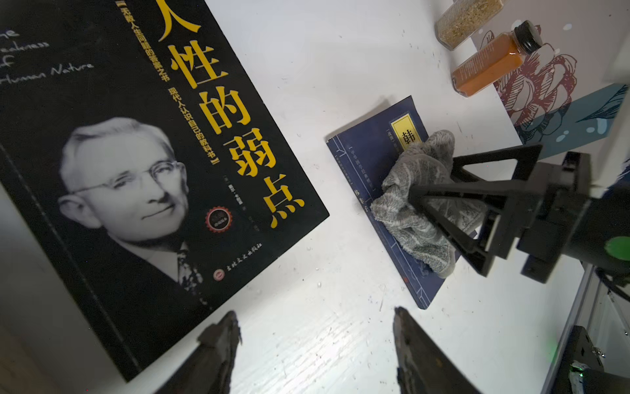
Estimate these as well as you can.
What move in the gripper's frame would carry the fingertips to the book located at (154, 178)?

3.7 inches to the left, then 1.5 inches up, then 2.2 inches forward.

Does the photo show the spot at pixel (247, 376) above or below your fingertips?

Below.

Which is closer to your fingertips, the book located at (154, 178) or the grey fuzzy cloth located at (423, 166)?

The book.

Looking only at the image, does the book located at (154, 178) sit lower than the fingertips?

No.

